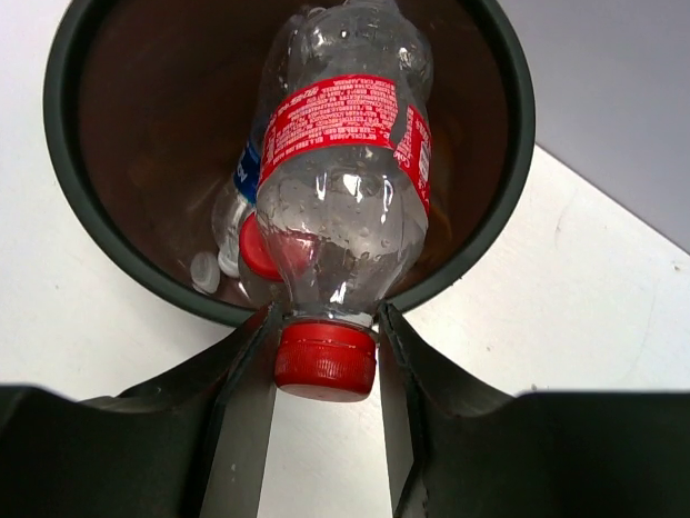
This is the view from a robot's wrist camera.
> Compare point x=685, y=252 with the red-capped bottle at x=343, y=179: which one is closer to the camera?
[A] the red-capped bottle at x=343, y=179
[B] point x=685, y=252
[A] the red-capped bottle at x=343, y=179
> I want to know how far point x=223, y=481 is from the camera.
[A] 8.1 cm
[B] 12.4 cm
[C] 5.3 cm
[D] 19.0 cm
[A] 8.1 cm
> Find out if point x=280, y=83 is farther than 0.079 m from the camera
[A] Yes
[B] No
[A] Yes
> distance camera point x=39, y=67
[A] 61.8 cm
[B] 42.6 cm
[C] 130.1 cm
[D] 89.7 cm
[B] 42.6 cm
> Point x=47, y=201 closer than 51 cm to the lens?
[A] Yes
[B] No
[A] Yes
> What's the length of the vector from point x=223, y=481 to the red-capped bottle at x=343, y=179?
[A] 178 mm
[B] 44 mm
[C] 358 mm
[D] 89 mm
[D] 89 mm
